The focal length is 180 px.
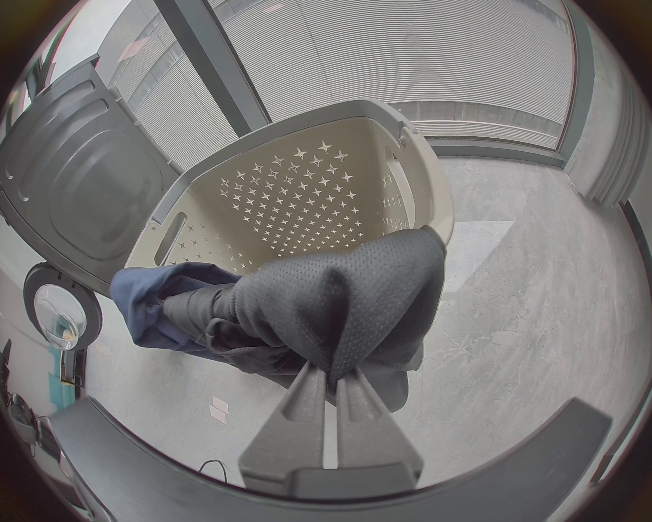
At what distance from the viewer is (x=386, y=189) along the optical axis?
0.218m

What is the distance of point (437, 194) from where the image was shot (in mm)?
71

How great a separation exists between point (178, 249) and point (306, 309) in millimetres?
329

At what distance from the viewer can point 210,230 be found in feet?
1.081

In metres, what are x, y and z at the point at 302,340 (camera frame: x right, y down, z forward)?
(-0.010, 0.033, 0.069)

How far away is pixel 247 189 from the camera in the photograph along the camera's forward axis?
0.309m

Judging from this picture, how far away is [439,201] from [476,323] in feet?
1.302

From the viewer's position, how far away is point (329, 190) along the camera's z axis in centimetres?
30.6

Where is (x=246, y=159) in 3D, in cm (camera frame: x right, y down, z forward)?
(-13.5, -16.9, 25.4)

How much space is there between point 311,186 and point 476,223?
1.552 ft

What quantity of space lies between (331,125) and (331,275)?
0.236 meters

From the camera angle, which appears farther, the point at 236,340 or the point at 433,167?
the point at 236,340

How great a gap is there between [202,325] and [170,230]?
0.248 metres

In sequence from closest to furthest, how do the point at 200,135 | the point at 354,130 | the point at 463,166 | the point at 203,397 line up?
the point at 354,130 < the point at 203,397 < the point at 463,166 < the point at 200,135

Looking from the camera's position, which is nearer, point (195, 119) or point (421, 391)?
point (421, 391)

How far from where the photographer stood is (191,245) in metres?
0.288

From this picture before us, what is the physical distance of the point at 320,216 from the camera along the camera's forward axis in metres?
0.367

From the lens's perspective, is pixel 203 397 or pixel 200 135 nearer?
pixel 203 397

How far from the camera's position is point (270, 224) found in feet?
1.296

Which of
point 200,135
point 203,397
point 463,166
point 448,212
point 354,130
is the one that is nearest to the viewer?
point 448,212

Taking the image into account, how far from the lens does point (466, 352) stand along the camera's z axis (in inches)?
11.12

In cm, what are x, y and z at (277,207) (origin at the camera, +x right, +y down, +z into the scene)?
(-10.2, -11.0, 35.0)

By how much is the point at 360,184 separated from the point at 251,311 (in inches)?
10.55
